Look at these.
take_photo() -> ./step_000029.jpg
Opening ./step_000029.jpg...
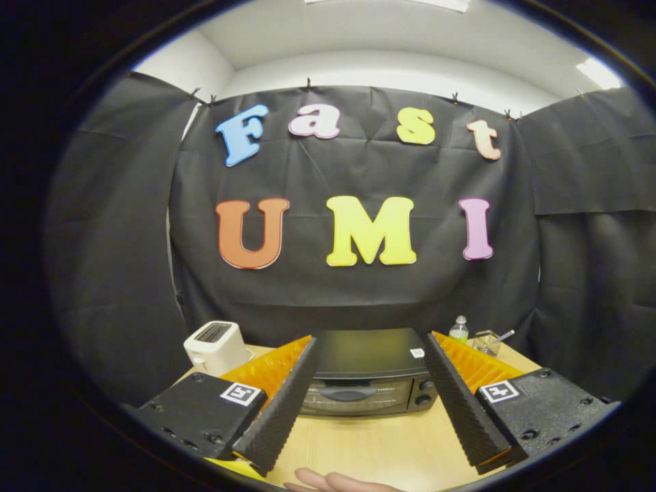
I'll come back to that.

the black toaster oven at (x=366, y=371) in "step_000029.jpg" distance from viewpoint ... 34.6 cm
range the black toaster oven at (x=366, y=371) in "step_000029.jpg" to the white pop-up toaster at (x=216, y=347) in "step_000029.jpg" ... 39.3 cm
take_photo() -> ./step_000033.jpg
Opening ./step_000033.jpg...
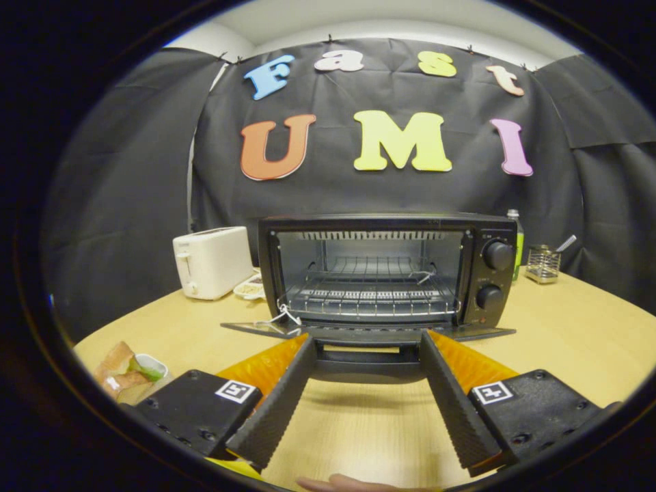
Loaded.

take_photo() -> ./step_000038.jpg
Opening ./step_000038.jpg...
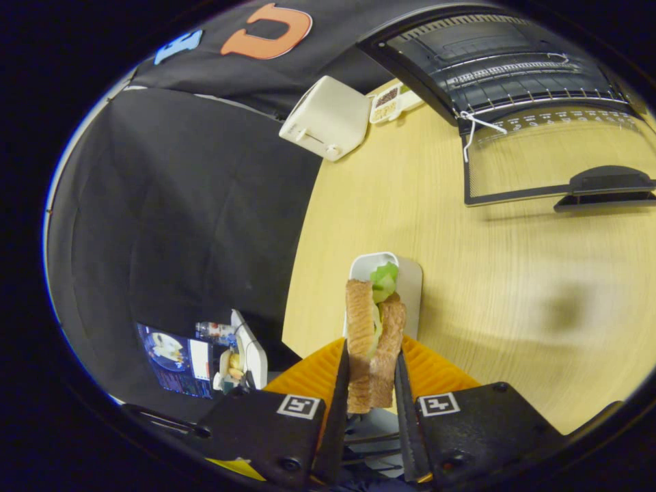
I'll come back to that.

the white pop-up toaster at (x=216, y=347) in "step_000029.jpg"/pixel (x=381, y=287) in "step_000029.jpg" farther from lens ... pixel (x=381, y=287) in "step_000029.jpg"
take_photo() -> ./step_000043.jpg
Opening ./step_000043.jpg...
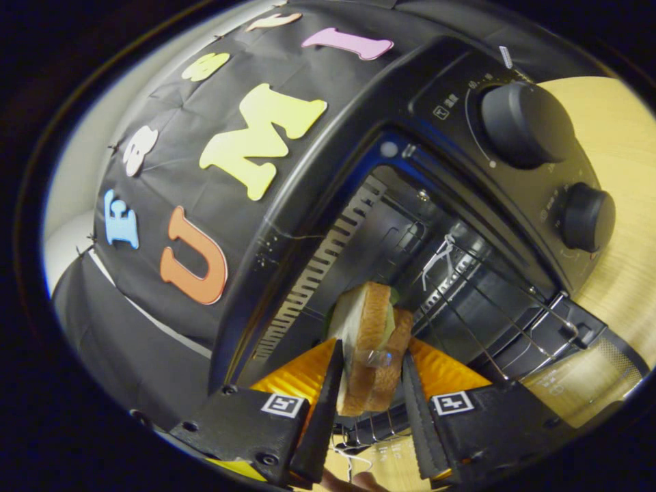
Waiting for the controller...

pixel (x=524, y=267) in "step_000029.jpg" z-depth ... 73.8 cm
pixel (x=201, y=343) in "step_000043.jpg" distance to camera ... 69.3 cm
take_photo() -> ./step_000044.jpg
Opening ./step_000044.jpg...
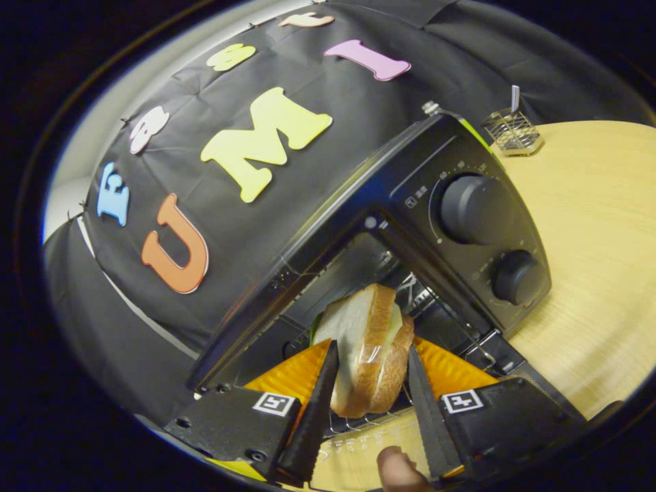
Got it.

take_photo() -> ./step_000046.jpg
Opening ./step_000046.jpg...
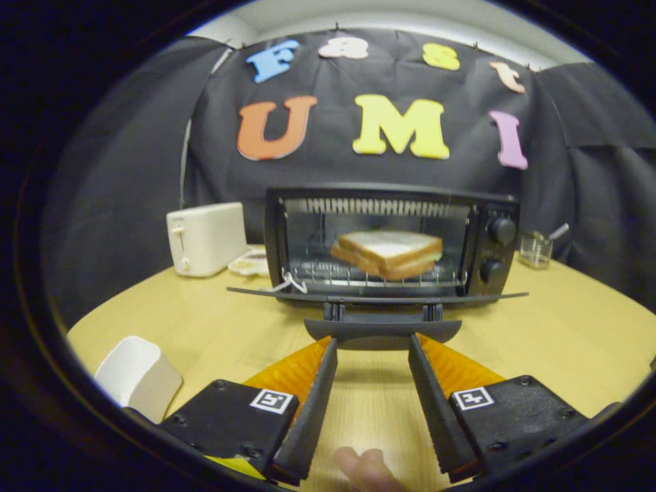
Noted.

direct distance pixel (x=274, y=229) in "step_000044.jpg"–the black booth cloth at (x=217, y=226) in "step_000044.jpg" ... 18.0 cm
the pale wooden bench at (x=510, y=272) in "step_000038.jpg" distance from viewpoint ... 14.7 cm
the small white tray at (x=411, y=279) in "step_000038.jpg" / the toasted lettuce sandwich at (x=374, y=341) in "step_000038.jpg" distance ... 12.1 cm
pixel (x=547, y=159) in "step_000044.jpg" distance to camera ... 23.7 cm
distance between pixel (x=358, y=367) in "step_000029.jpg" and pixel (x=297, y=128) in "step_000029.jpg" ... 99.7 cm
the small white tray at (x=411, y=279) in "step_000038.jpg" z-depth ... 21.5 cm
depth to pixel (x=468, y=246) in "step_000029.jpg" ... 76.4 cm
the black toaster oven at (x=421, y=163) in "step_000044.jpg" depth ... 7.8 cm
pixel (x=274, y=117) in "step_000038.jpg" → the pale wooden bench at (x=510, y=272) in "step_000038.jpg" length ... 93.5 cm
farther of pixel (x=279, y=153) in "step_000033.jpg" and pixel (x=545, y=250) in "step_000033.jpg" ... pixel (x=279, y=153) in "step_000033.jpg"
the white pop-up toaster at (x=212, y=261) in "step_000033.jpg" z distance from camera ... 45.1 cm
